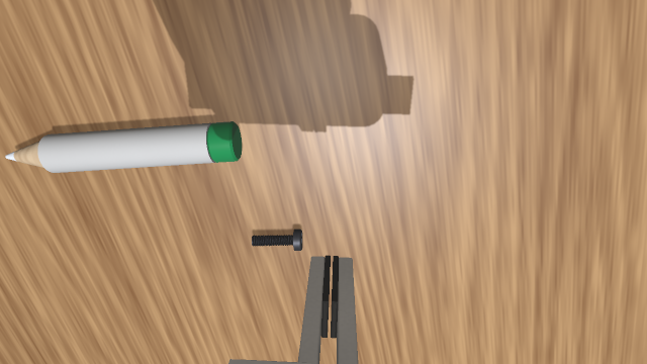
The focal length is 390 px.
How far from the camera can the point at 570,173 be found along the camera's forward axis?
192mm

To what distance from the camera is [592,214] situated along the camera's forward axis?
0.199 metres

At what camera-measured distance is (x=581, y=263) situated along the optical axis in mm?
210

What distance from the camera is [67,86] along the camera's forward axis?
18.4 centimetres

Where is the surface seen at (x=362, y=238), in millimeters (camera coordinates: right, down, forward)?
(21, 30, 209)

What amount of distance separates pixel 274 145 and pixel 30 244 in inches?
6.03

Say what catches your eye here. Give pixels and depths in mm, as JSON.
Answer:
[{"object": "marker", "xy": [134, 148], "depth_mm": 175}, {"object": "bolt", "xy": [280, 240], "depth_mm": 202}]

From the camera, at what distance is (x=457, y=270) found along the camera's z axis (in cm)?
21.4

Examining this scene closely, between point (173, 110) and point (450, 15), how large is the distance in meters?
0.135

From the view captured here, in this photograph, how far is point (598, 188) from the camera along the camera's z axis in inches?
7.64

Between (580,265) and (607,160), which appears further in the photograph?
(580,265)

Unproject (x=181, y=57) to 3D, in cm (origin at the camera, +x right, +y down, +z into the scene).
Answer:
(-6.6, -5.8, 17.8)

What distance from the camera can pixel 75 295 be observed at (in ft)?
0.754

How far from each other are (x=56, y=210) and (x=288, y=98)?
143mm

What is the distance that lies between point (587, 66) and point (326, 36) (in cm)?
11.8

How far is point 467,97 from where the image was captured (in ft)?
0.590

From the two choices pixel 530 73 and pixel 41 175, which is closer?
pixel 530 73
